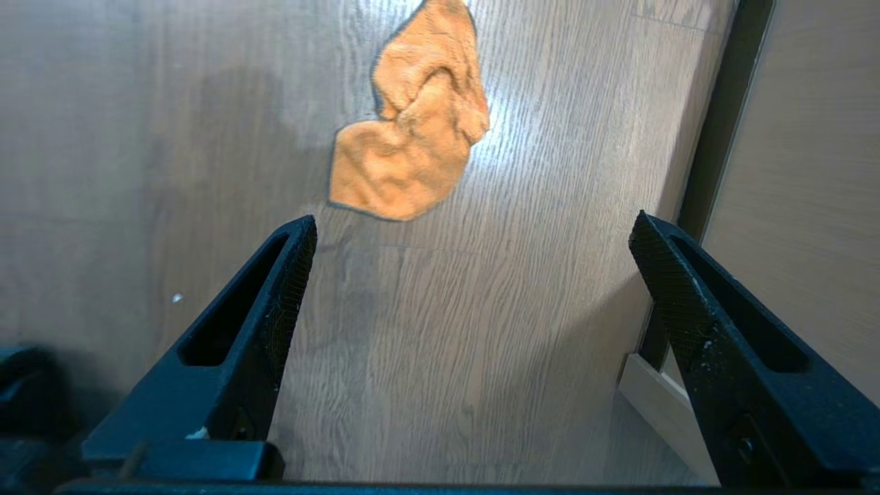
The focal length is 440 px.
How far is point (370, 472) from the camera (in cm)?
60.6
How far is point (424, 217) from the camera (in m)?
0.525
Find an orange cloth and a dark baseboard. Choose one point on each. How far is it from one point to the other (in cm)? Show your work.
Orange cloth: at (412, 137), depth ≈ 48.1 cm
Dark baseboard: at (715, 137), depth ≈ 52.5 cm
Difference across the image ≈ 36.6 cm
Depth difference = 52.5 - 48.1 = 4.4 cm
Total distance = sqrt(difference across the image^2 + depth difference^2) = sqrt(36.6^2 + 4.4^2) = 36.9 cm
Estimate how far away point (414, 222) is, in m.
0.524
